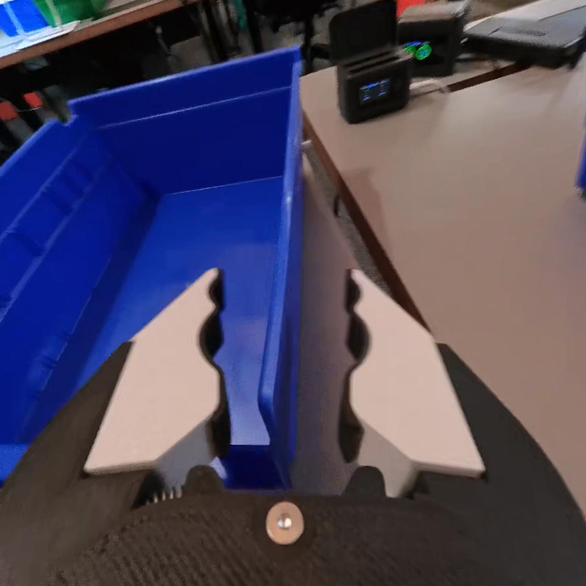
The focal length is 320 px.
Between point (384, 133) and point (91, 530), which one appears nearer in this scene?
point (91, 530)

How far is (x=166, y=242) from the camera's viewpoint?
301 mm

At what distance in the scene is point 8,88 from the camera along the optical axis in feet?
4.402

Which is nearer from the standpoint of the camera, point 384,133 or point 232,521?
point 232,521

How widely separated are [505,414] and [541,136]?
1.110ft

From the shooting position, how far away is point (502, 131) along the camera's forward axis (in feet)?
1.042

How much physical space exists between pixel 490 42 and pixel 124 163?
0.446 m

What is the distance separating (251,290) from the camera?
0.811 feet

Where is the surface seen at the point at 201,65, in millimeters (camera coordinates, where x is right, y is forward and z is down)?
(-678, 2378, -1666)

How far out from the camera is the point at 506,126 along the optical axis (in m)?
0.322

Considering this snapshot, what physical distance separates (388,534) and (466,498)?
1.8 centimetres

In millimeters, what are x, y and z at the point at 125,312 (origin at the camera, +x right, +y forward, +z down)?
(-136, 256, 16)

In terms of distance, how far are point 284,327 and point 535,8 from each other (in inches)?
25.38

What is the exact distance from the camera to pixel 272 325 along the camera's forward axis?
0.350 ft

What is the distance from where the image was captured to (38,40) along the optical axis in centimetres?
118.5

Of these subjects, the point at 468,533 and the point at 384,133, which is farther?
the point at 384,133

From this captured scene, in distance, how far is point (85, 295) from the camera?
268 mm

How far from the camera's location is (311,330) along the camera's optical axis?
219 mm

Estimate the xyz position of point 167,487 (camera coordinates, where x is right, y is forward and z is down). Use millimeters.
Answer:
(-26, 64, 40)

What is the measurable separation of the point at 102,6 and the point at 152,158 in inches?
62.50
